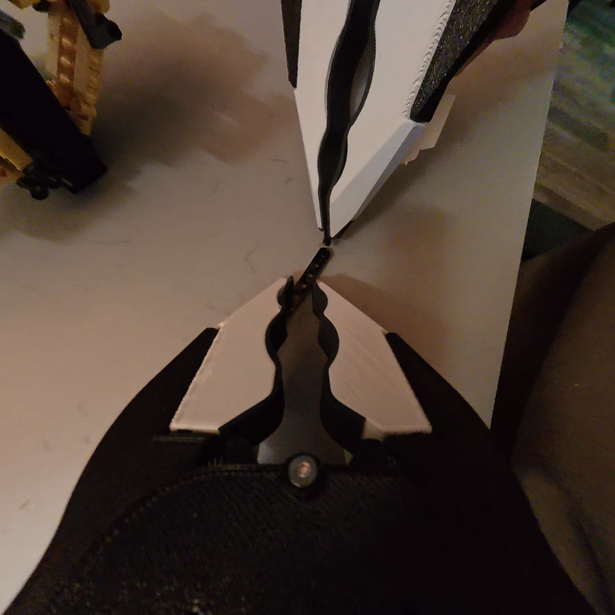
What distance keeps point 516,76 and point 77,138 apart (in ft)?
1.255

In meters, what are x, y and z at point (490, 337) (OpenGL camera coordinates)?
(0.126, -0.021, -0.178)

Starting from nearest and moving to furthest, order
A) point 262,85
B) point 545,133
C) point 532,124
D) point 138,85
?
point 138,85
point 262,85
point 532,124
point 545,133

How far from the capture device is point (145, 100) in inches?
6.70

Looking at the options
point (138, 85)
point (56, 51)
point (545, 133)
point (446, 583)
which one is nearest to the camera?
point (446, 583)

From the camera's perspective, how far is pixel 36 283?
0.428 ft

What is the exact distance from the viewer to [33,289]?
0.130 metres

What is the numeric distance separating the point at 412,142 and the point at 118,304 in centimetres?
15.8

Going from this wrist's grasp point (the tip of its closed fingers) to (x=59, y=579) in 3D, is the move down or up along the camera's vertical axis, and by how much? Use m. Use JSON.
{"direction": "down", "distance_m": 0.059}

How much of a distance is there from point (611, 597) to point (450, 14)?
21.1 centimetres

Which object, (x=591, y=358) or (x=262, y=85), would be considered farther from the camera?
(x=262, y=85)

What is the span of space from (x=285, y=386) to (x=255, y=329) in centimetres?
5.9

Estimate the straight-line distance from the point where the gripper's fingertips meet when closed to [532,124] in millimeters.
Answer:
285

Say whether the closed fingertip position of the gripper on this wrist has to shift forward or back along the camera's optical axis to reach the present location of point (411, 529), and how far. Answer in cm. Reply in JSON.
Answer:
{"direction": "back", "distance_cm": 10.8}

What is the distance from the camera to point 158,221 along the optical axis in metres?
0.152

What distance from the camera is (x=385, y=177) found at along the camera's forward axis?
114 mm

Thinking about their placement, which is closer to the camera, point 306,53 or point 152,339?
point 306,53

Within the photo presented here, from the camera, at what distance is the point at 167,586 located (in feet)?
0.126

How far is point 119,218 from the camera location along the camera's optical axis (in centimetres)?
14.8

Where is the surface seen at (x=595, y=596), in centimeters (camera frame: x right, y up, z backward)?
(11.5, -11.5, -10.3)

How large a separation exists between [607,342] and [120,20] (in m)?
0.366

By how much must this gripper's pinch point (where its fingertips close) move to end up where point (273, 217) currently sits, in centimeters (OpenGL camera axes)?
(-2.2, 4.4, -1.5)

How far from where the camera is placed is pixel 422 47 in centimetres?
8.0

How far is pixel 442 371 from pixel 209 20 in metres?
0.308

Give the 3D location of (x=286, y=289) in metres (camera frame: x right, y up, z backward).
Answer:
(-0.010, 0.009, -0.130)

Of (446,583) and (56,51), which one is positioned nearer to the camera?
(446,583)

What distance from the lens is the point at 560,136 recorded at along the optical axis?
59.05 inches
